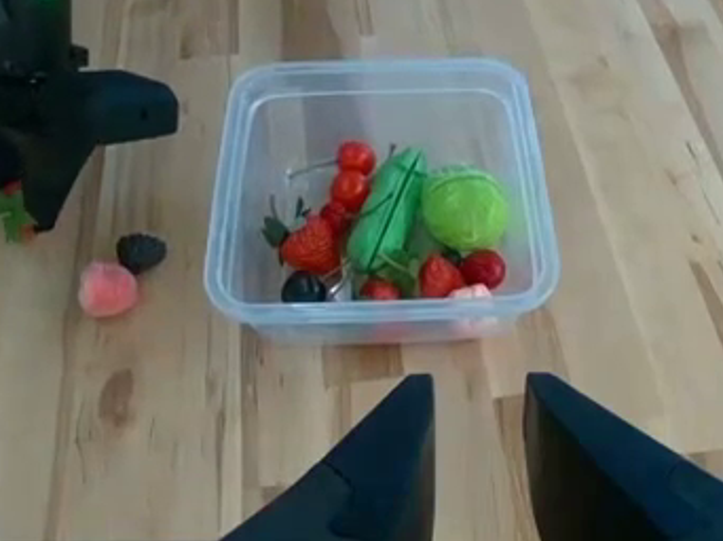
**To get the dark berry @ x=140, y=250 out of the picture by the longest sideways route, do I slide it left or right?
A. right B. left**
A.

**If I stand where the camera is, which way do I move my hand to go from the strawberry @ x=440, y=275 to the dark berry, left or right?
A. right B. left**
B.

